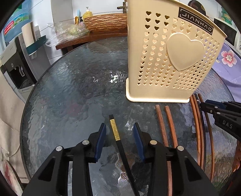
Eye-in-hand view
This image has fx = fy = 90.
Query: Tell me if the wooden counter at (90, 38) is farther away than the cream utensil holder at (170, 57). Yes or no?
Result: yes
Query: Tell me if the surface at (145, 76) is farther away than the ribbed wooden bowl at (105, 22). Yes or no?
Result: no
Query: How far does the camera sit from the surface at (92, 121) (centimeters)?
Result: 13.9 centimeters
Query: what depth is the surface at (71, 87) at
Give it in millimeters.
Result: 186 millimeters
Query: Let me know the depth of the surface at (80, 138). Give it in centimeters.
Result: 12.2 centimeters
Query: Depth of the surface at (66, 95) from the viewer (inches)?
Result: 6.7 inches
